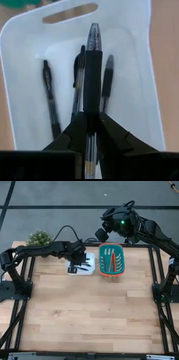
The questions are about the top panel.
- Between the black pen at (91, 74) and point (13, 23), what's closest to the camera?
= black pen at (91, 74)
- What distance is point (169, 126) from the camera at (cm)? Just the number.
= 20.2
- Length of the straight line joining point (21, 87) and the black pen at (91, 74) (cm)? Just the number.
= 11.0
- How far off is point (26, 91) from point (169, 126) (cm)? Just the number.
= 17.7
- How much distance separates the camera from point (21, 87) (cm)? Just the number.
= 17.6
